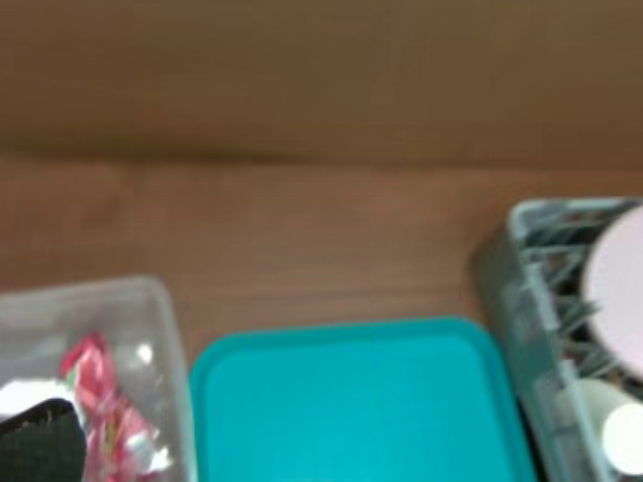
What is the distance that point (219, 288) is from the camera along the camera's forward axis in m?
0.616

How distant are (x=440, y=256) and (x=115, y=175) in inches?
14.41

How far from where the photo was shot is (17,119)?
0.611 m

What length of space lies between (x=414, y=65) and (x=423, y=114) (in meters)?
0.077

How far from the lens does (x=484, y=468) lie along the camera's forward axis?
0.562 m

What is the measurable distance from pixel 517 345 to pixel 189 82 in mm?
409

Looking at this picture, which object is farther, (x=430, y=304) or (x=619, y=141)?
(x=619, y=141)

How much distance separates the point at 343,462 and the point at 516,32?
0.430 meters

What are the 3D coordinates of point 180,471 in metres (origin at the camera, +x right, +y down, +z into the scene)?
(-0.113, 0.186, 0.504)

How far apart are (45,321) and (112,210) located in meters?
0.171

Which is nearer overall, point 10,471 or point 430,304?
point 10,471

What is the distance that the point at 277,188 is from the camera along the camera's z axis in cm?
69.0

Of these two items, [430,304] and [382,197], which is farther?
[382,197]

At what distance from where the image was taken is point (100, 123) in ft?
2.047

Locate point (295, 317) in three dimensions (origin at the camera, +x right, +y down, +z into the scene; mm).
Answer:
(-24, 77, 613)

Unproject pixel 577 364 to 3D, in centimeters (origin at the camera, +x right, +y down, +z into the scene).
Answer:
(27.2, 13.1, 62.2)

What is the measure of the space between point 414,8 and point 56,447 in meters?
0.501

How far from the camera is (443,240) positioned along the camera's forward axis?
69.0cm

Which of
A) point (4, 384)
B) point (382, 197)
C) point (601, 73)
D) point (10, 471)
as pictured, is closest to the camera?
point (10, 471)

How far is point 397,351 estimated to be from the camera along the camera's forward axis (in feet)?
1.994

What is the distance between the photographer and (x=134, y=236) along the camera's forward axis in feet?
2.069

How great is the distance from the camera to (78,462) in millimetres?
101

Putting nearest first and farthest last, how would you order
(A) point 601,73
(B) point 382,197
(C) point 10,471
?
1. (C) point 10,471
2. (A) point 601,73
3. (B) point 382,197
